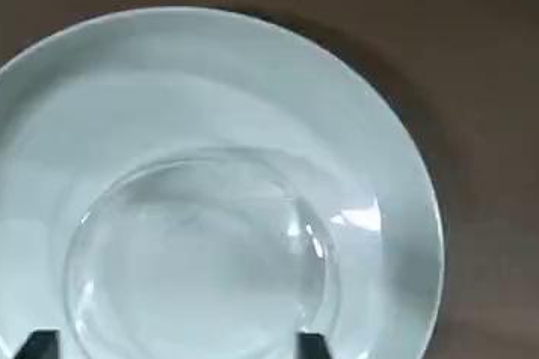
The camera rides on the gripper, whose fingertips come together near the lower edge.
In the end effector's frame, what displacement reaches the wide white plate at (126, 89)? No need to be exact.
Left 0.02 metres, up 0.07 metres, forward 0.05 metres.
